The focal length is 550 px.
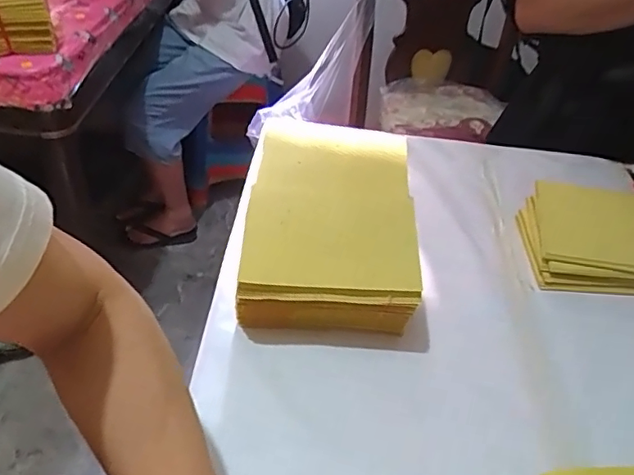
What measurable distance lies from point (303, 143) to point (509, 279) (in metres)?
0.275

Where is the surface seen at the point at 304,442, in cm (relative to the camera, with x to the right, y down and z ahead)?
(-1.2, 19.6, 52.8)

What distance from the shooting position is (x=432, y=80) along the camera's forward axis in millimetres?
1444

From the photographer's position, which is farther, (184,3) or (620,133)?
(184,3)

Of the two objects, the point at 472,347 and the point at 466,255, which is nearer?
the point at 472,347

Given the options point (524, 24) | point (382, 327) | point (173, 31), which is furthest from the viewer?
point (173, 31)

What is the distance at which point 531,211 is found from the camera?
631mm

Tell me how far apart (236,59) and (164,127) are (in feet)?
0.957

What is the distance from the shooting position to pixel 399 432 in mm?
514

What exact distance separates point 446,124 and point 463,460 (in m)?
0.966

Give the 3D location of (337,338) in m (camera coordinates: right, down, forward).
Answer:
(0.020, 0.095, 0.520)

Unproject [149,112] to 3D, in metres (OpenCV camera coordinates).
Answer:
(-0.477, -0.356, 1.581)

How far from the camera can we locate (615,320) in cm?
58.2

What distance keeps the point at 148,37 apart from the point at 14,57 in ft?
2.177

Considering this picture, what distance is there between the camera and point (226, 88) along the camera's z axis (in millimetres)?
1627

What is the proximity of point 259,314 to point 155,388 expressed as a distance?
184mm

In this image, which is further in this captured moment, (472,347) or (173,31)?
(173,31)

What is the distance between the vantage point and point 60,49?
1088 mm

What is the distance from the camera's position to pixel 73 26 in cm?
121.1

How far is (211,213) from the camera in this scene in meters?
2.079

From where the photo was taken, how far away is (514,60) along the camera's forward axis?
1466 millimetres

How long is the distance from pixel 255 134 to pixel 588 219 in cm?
99.5

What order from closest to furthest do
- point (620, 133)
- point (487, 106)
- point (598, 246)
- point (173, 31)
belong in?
point (598, 246) < point (620, 133) < point (487, 106) < point (173, 31)
